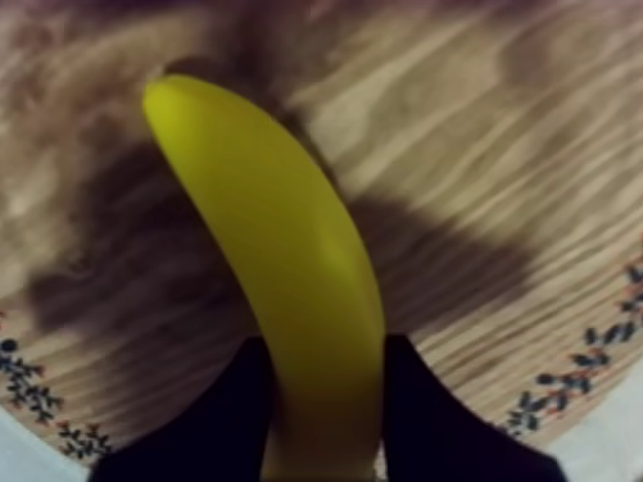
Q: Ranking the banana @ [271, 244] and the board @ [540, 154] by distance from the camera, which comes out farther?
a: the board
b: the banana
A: a
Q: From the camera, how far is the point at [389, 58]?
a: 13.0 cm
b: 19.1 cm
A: a
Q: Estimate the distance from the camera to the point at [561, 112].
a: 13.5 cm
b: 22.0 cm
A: a
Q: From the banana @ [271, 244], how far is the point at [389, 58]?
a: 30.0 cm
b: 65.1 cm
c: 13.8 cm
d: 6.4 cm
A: d
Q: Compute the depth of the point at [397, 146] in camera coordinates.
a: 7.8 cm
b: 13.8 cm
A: b
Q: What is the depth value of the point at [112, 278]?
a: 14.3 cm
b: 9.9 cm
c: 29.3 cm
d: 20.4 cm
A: a
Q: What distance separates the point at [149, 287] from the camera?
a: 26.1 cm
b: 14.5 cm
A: b
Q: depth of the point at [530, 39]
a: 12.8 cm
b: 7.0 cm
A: a
